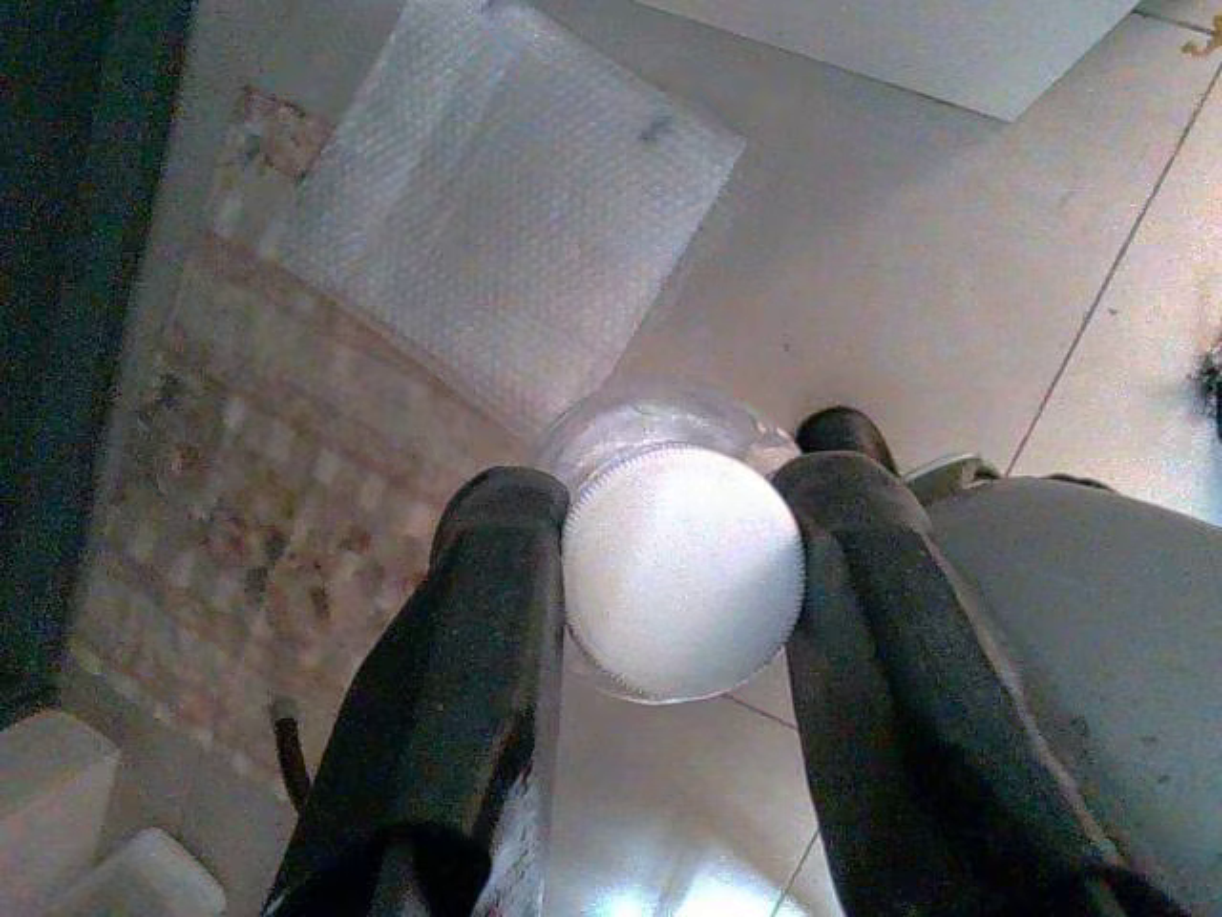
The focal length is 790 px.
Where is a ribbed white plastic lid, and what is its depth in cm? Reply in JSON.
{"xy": [684, 568], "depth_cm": 8.8}
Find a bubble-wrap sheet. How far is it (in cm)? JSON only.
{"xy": [506, 195], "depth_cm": 62.4}
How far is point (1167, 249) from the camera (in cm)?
53.9
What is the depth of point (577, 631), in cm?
9.2
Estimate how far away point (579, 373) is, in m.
0.639
